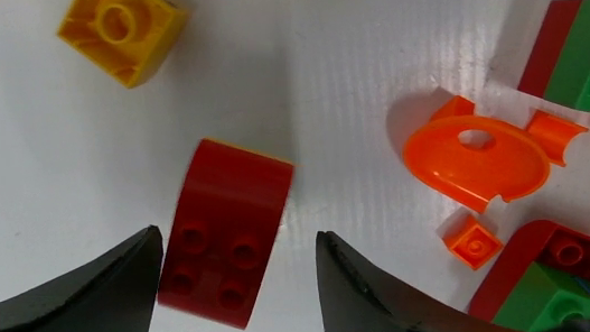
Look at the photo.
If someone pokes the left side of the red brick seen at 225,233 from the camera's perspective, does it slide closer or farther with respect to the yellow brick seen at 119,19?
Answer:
Farther
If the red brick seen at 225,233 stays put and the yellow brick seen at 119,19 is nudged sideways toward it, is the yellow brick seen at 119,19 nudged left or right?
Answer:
Right
